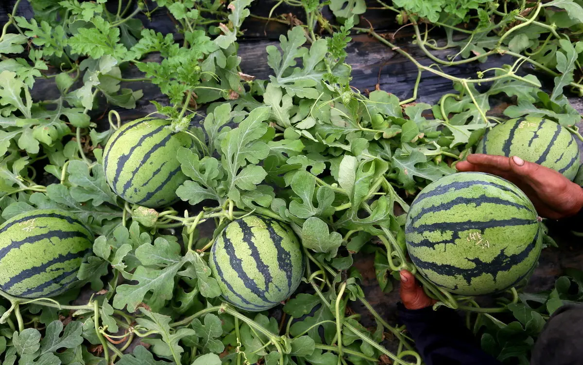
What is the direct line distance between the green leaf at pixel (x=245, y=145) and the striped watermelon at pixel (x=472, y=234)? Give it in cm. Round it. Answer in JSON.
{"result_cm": 43}
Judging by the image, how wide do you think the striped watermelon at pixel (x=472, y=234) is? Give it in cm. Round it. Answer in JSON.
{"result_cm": 21}
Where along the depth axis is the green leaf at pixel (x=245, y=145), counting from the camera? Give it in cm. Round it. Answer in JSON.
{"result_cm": 82}
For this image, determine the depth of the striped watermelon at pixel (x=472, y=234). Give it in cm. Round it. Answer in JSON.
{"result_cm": 69}
